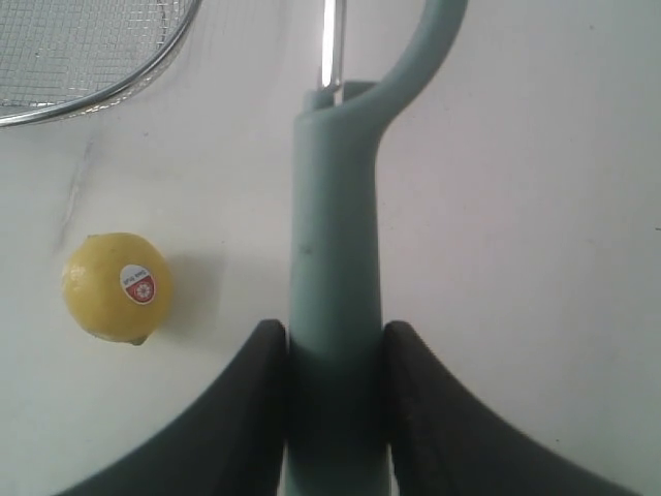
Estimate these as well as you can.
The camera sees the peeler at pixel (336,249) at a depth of 10.4 centimetres.
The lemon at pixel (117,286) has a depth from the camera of 27.7 centimetres.
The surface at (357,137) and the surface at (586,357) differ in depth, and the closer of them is the surface at (357,137).
